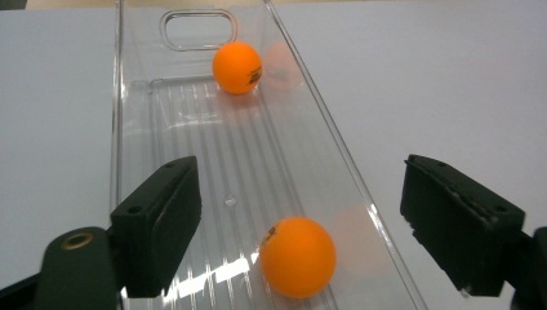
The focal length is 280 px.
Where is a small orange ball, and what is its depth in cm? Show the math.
Position in the image: (236, 61)
Edge pixels: (237, 41), (237, 93)
Size in the image = 93 - 41 = 52 px
Actual size ≈ 3.9 cm
Depth = focal length * actual size / size in the image = 280 * 3.9 / 52 = 21.0 cm
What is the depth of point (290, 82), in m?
0.260
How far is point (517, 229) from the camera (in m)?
0.062
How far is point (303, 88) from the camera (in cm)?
25.7
